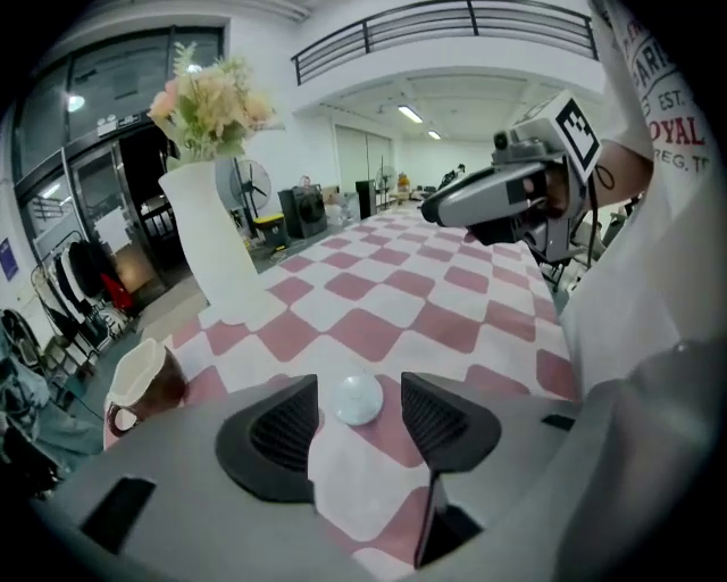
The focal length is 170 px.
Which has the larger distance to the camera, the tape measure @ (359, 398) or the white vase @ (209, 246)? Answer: The white vase is further.
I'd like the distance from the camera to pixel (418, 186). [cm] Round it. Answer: I'd say 581 cm.
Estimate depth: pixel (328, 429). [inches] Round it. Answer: 5 in, roughly.
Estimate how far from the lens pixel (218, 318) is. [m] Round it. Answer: Approximately 0.26 m.
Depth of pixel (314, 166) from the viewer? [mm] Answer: The camera is 3117 mm from pixel (314, 166).
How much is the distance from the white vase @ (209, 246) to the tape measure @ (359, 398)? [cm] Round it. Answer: Roughly 26 cm in a straight line.
